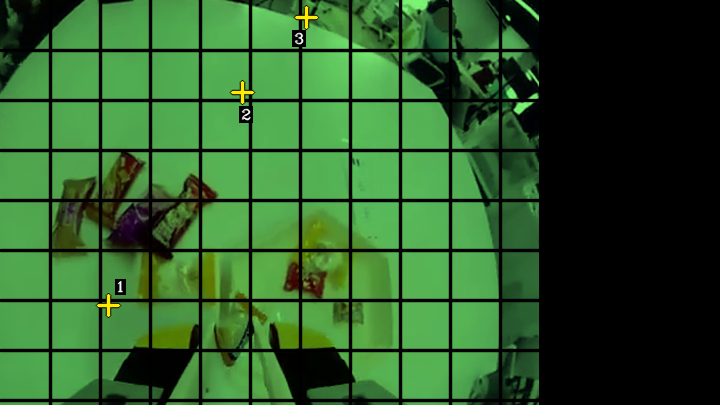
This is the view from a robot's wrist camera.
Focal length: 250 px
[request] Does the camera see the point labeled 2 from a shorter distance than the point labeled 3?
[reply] yes
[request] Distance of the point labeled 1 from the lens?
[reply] 18.2 centimeters
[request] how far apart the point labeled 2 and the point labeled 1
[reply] 32.9 centimeters
